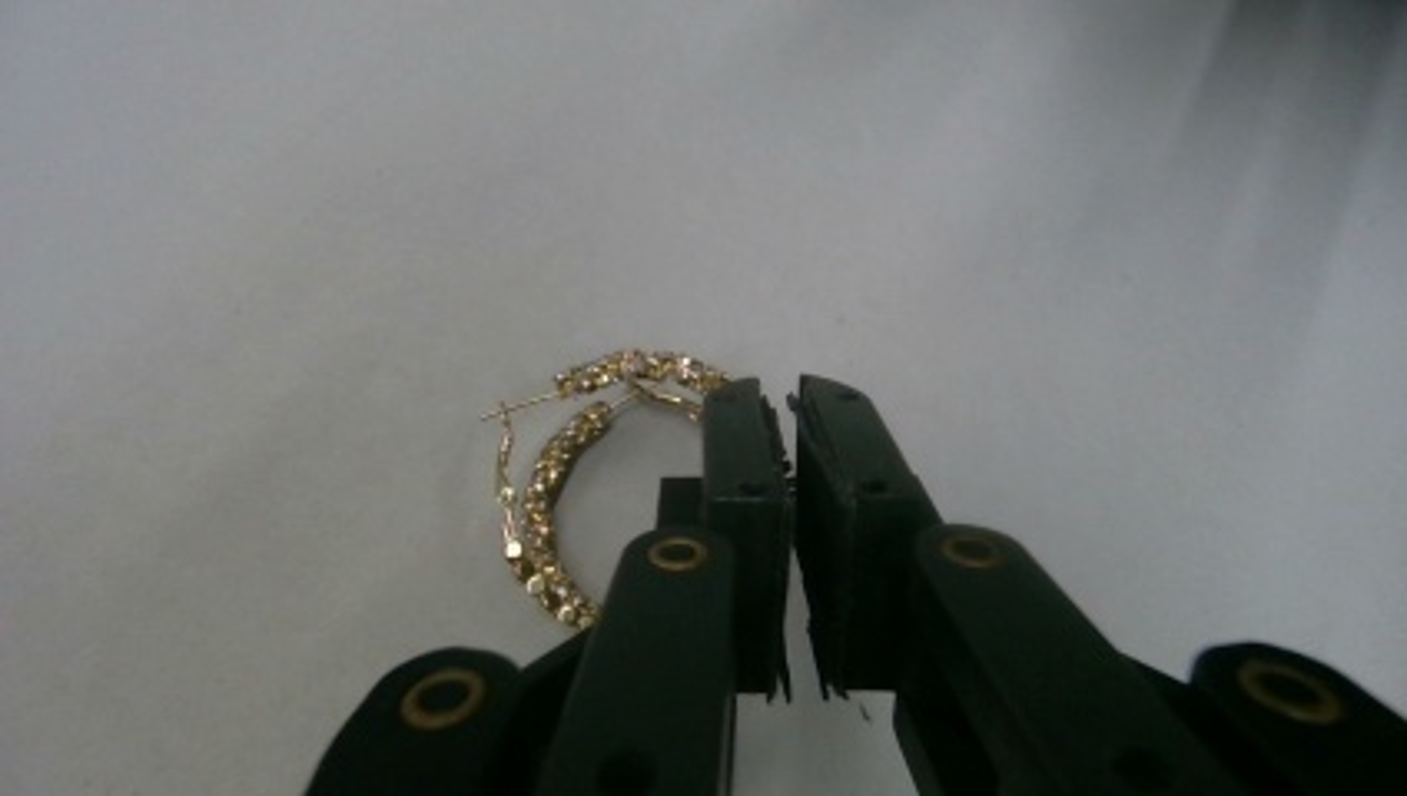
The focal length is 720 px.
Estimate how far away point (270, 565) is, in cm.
11.3
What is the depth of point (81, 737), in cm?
10.2
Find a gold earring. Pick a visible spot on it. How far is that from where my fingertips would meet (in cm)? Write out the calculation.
Where the fingertips would meet: pixel (765, 446), depth ≈ 11.4 cm
Gold earring: pixel (638, 373), depth ≈ 13.0 cm
Ahead = object depth - fingertip depth = 13.0 - 11.4 = 1.6 cm
Right of the fingertips ≈ -2.1 cm
Down from the fingertips ≈ -1.2 cm
Distance = √(ahead² + right² + down²) = √(1.6² + (-2.1)² + (-1.2)²) = 2.9 cm
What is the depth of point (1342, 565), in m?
0.124
